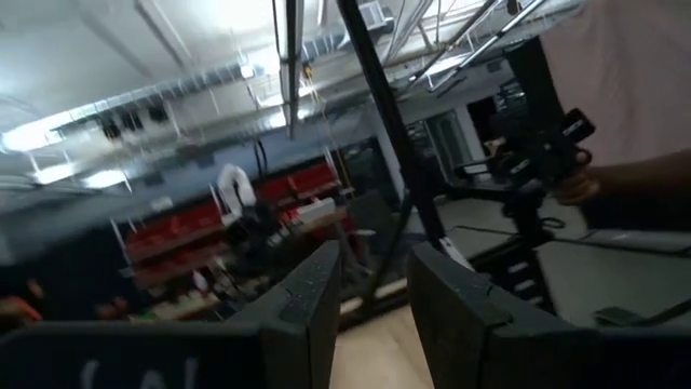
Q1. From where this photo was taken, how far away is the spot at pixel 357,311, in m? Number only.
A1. 0.774

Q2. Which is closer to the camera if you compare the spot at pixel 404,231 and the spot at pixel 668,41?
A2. spot at pixel 404,231

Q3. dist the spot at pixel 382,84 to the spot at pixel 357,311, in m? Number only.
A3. 0.502

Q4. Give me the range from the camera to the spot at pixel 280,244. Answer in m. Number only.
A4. 0.624

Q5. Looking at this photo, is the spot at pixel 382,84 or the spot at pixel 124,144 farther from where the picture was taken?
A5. spot at pixel 124,144

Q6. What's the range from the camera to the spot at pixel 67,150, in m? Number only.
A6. 4.249

